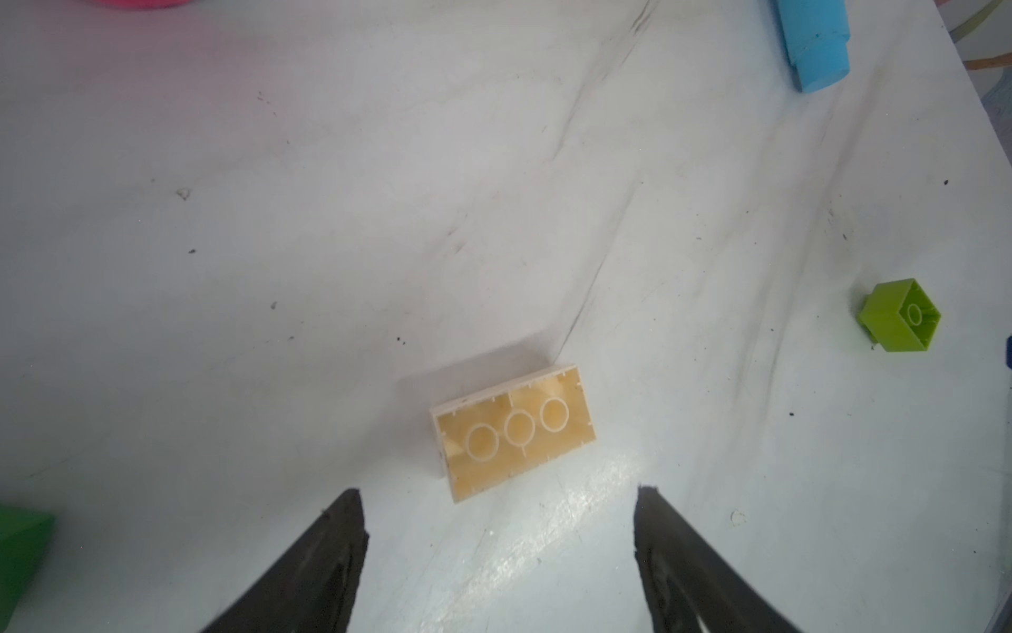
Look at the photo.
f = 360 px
Query: Sorting items by how far they are from the camera, farthest first, does the blue cylinder located at (803, 22) come after the cream lego brick located at (514, 425)?
Result: no
Query: If two balls were rolled at equal speed straight from the camera, one to the lime green cube located at (901, 317) and one to the cream lego brick located at (514, 425), which object would be hit first, the lime green cube located at (901, 317) or the cream lego brick located at (514, 425)?
Result: the cream lego brick
Query: For a vector drawn from the lime green cube located at (901, 317) to the cream lego brick located at (514, 425) in image coordinates, does its horizontal component point right or left?
Result: left
Query: Cropping slivers off the image's lower edge, which object is lost sooner, the blue cylinder located at (803, 22) or the cream lego brick located at (514, 425)?
Result: the cream lego brick
Query: Sweeping your eyes across this photo in one direction, from which side, left or right, should you start so that the cream lego brick located at (514, 425) is seen before the blue cylinder located at (803, 22)?
Result: left
Query: If you stood in front of the camera looking at it, would the blue cylinder located at (803, 22) be on your left?
Result: yes
